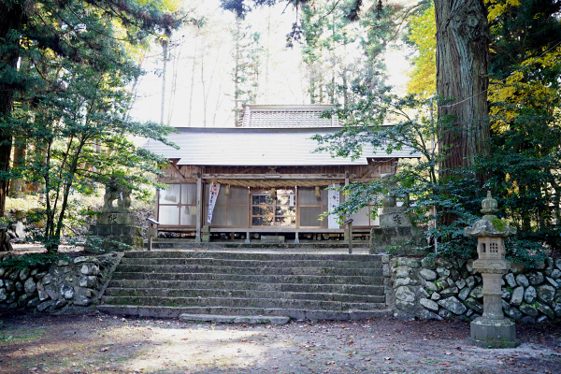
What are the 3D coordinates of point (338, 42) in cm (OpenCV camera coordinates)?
(339, -851, 2345)

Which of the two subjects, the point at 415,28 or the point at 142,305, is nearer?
the point at 142,305

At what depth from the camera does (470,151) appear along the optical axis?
7.35 m

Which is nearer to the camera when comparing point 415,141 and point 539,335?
point 539,335

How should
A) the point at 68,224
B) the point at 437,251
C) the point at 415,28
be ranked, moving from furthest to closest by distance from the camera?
1. the point at 415,28
2. the point at 68,224
3. the point at 437,251

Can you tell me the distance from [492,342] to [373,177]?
971 centimetres

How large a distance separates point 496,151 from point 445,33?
2.55 m

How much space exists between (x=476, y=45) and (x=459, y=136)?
1.77 m

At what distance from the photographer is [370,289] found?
764 cm

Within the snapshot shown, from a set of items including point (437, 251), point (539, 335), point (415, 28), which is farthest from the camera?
point (415, 28)

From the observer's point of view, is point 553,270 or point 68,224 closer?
point 553,270

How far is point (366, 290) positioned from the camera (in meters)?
7.64

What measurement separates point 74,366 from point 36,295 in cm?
414

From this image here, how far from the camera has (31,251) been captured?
360 inches

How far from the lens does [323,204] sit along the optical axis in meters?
15.3

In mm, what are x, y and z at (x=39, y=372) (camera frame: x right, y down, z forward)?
(-2474, 1907, 4090)

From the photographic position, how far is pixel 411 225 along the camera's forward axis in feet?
27.3

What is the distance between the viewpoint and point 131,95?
26.9 ft

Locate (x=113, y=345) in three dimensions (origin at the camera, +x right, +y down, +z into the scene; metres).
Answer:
(-2.20, 2.09, 5.26)

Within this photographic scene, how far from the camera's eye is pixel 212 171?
15078 mm

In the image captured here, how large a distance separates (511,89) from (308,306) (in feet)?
22.6

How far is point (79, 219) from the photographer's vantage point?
8766mm

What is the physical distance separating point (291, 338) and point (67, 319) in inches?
160
